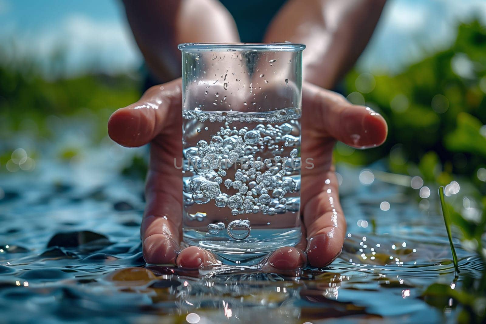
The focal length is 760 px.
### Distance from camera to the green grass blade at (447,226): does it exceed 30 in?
No.

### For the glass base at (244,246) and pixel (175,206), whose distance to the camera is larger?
That would be pixel (175,206).

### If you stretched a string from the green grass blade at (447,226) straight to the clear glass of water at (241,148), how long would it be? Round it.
About 5 in.

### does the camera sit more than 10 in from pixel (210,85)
Yes.

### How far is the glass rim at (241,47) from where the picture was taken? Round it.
Maybe 17 in.

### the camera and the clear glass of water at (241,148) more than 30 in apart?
No.

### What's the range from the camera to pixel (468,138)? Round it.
Around 22 in.

